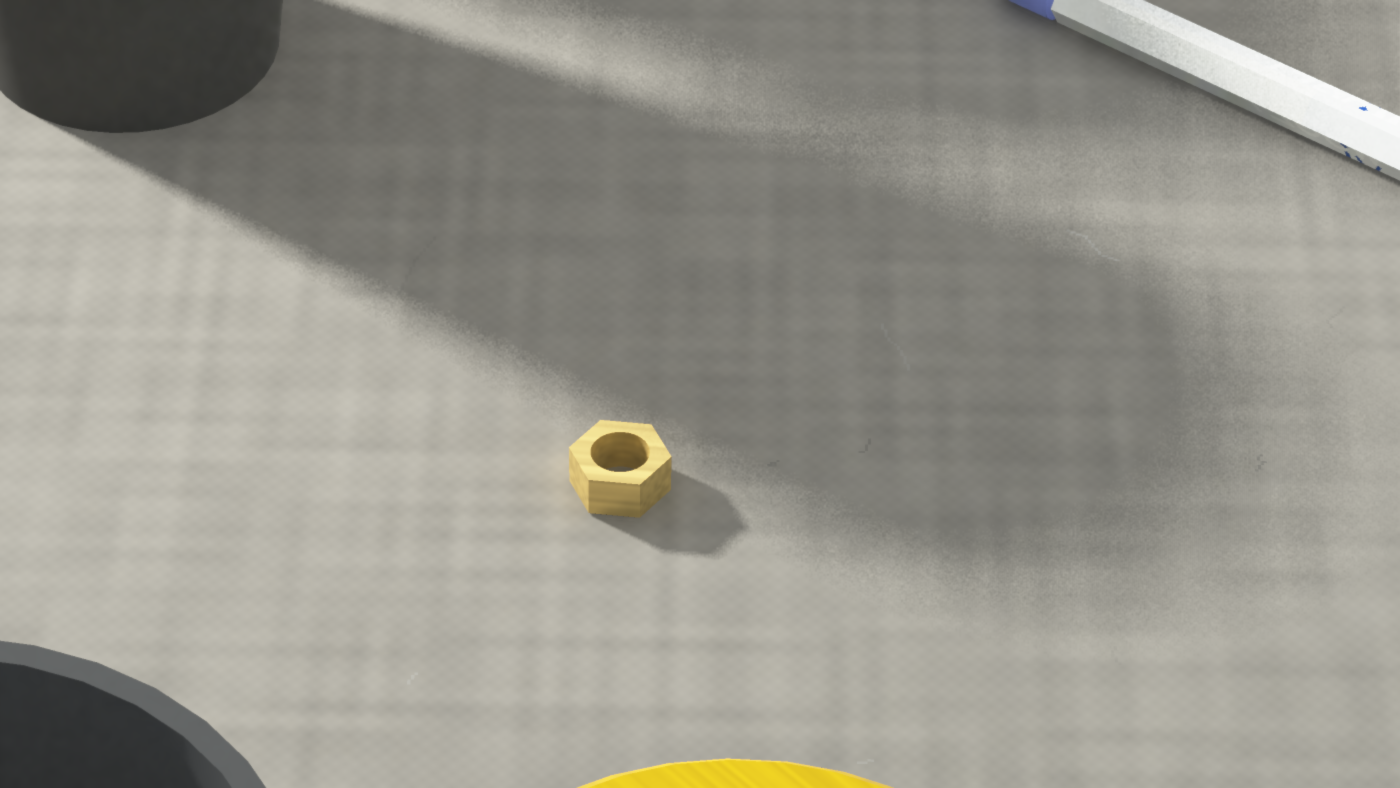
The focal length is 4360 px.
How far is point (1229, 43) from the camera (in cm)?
69.5
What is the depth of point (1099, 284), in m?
0.664
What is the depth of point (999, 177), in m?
0.683
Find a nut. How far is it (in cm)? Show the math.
Pixel: (620, 452)
Endpoints: (569, 464), (670, 473)
Size in pixels = √((670 - 569)² + (473 - 464)²) = 101 px
Physical size ≈ 1.5 cm
Distance = focal length · physical size / size in pixels = 4360 · 1.5 / 101 = 64.8 cm
